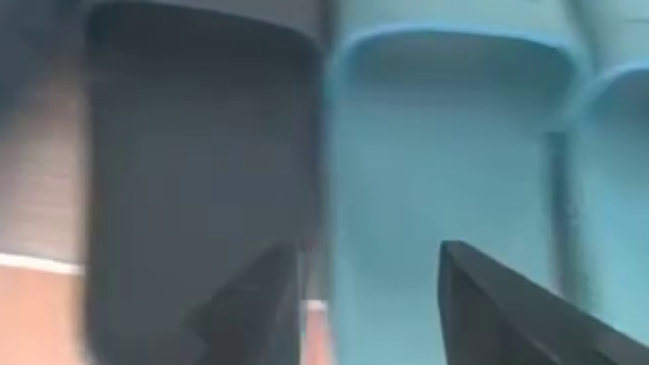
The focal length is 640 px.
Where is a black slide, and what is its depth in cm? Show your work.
Location: (190, 75)
Edges: (91, 115), (315, 117)
Size in the image = sqrt((315 - 91)^2 + (117 - 115)^2) = 224 px
Real size ≈ 8.5 cm
Distance = focal length * real size / size in the image = 640 * 8.5 / 224 = 24.3 cm
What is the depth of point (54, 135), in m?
0.26
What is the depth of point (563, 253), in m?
0.24
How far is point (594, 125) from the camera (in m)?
0.25
